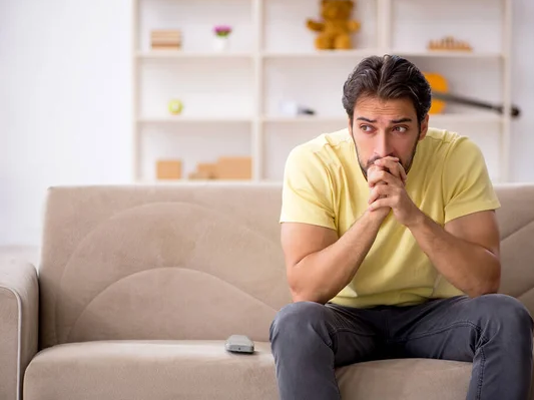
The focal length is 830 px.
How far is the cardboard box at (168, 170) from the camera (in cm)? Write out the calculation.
Edge pixels: (156, 169), (181, 169)
Actual size ≈ 16.9 cm
Size in pixels = 181 - 156 = 25 px
Distance = focal length · actual size / size in pixels = 830 · 16.9 / 25 = 561.1 cm
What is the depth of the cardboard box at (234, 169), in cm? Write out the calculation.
Edge pixels: (216, 167), (251, 167)
Actual size ≈ 22.9 cm
Size in pixels = 251 - 216 = 35 px
Distance = focal length · actual size / size in pixels = 830 · 22.9 / 35 = 543.1 cm
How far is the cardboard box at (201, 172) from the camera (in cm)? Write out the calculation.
Edge pixels: (189, 174), (217, 174)
Actual size ≈ 18.6 cm
Size in pixels = 217 - 189 = 28 px
Distance = focal length · actual size / size in pixels = 830 · 18.6 / 28 = 551.4 cm
